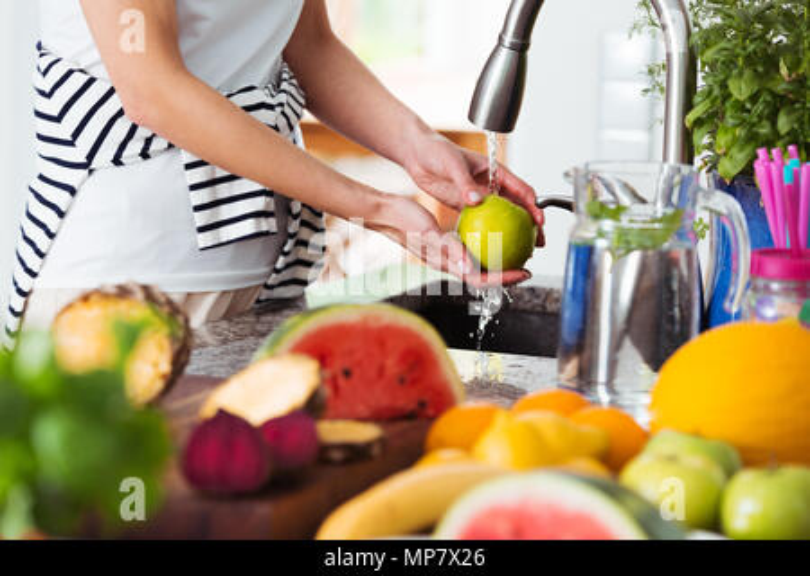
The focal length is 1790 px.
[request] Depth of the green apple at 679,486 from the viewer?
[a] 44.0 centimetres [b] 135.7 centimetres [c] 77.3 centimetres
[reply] b
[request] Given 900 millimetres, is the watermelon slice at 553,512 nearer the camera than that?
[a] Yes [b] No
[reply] b
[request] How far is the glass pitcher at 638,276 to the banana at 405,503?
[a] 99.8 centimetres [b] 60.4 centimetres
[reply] b
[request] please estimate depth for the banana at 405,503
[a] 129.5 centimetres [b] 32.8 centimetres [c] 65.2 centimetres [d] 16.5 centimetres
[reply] a
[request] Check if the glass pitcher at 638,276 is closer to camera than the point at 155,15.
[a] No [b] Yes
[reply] b
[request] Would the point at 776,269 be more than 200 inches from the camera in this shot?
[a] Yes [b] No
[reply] b
